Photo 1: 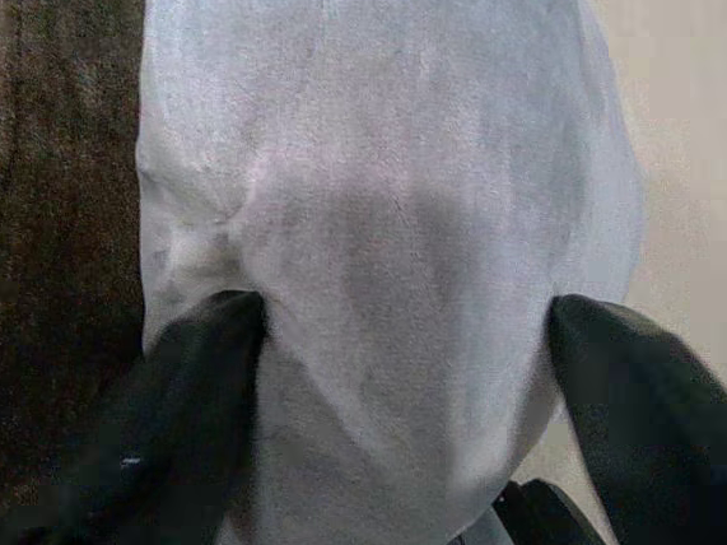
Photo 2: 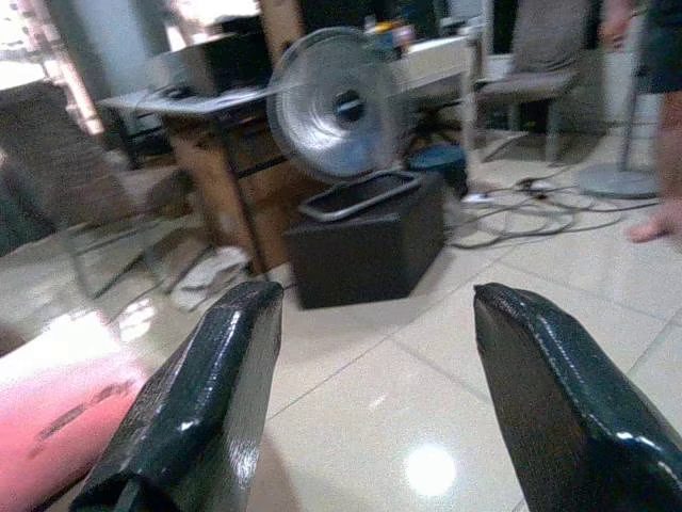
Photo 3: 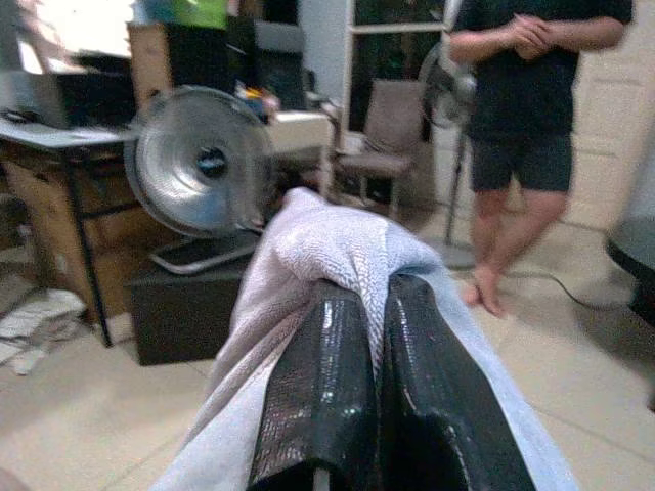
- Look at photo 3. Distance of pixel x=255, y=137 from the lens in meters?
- 1.276 metres
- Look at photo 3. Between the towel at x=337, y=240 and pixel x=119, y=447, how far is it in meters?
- 1.145 metres
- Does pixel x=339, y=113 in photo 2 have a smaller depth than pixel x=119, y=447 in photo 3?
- no
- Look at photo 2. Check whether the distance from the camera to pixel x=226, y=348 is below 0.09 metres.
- yes
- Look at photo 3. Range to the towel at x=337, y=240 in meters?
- 0.091 metres
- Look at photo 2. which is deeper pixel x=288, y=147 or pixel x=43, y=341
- pixel x=288, y=147
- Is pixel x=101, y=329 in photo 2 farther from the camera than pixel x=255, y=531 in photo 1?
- yes
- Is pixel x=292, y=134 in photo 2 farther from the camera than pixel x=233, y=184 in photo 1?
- yes
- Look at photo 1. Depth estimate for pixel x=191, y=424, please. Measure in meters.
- 0.069 metres
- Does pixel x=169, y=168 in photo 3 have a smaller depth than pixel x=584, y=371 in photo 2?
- no
